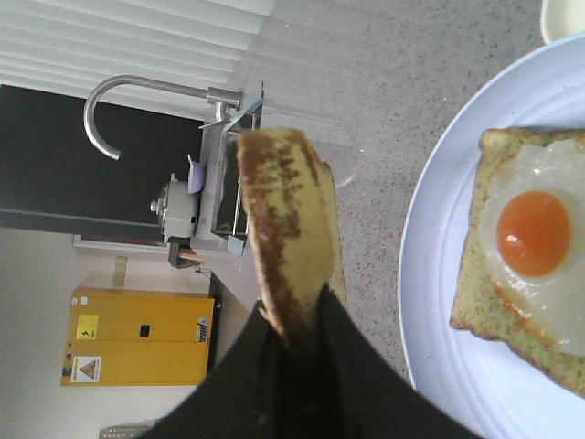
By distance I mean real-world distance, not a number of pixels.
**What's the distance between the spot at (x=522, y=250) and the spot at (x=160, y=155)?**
71.2 in

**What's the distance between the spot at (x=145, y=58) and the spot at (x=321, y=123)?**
37.1 in

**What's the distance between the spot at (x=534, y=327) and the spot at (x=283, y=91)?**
24.9 in

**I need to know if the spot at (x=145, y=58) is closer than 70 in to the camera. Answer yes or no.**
yes

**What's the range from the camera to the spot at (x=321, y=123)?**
22.5 in

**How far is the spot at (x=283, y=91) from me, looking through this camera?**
30.2 in

